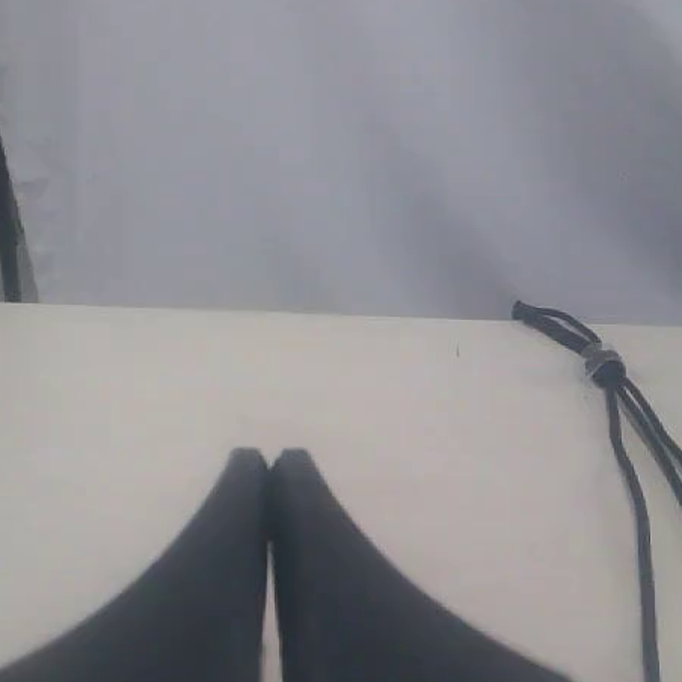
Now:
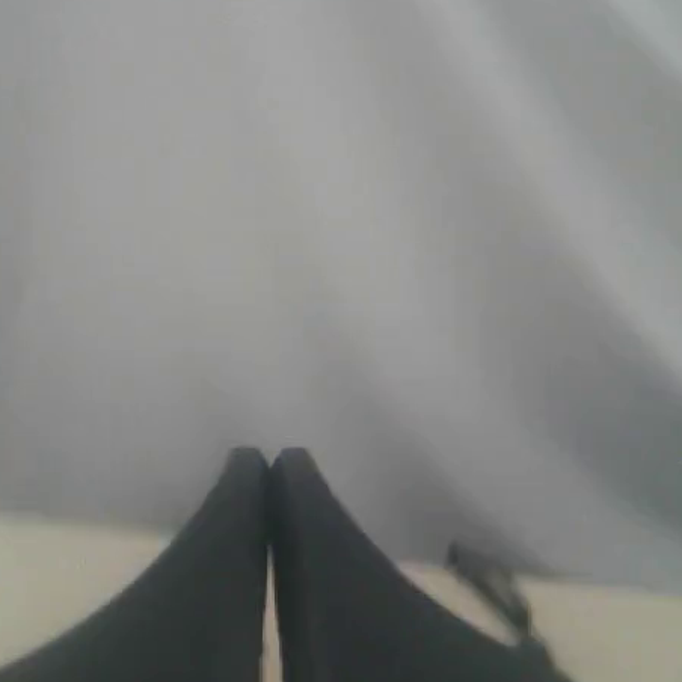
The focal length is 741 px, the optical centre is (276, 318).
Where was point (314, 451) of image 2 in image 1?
[374, 265]
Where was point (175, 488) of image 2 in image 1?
[241, 310]
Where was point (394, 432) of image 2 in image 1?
[453, 239]
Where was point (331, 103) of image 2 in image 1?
out of view
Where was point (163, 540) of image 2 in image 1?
[237, 308]
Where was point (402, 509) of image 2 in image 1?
[464, 318]
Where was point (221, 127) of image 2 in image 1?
out of view
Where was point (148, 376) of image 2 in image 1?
[206, 198]
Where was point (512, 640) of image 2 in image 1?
[582, 361]
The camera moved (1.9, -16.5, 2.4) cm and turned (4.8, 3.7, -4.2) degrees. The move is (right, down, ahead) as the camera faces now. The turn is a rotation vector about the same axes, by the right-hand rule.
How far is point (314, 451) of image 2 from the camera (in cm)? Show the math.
In image 1: (374, 265)
Lens distortion: small
Without the rotation = (374, 265) rotated by (-4.8, -3.7, 4.2) degrees = (327, 333)
Shift in y = 333 - 451 = -118 px
Pixels from centre = 333 - 318 = 15 px
Depth = (focal length · move down - pixels from centre · move ahead) / shift = (741 · (-16.5) - 15 · 2.4) / (-118) = (-12226.5 - 36) / (-118) = -12262.5 / (-118) = 103.9 cm
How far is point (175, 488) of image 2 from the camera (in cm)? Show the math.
In image 1: (241, 310)
Lens distortion: small
Without the rotation = (241, 310) rotated by (-4.8, -3.7, 4.2) degrees = (191, 368)
Shift in y = 368 - 488 = -120 px
Pixels from centre = 368 - 318 = 50 px
Depth = (focal length · move down - pixels from centre · move ahead) / shift = (741 · (-16.5) - 50 · 2.4) / (-120) = (-12226.5 - 120) / (-120) = -12346.5 / (-120) = 102.9 cm
